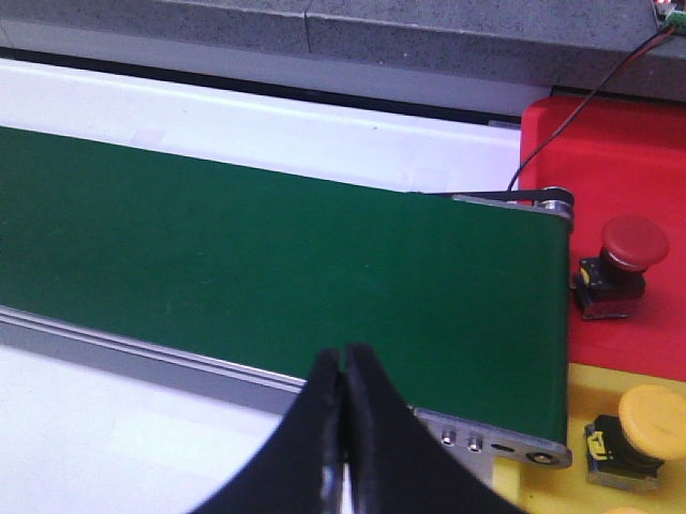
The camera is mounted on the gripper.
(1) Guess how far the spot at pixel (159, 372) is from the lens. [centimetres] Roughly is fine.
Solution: about 37 cm
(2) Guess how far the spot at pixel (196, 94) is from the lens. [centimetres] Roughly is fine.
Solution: about 55 cm
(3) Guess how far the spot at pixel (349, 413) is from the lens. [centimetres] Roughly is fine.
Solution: about 9 cm
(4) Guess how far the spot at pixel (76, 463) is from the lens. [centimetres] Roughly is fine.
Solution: about 33 cm
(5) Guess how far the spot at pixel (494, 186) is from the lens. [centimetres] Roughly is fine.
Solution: about 46 cm
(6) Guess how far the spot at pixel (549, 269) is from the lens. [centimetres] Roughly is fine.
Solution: about 32 cm
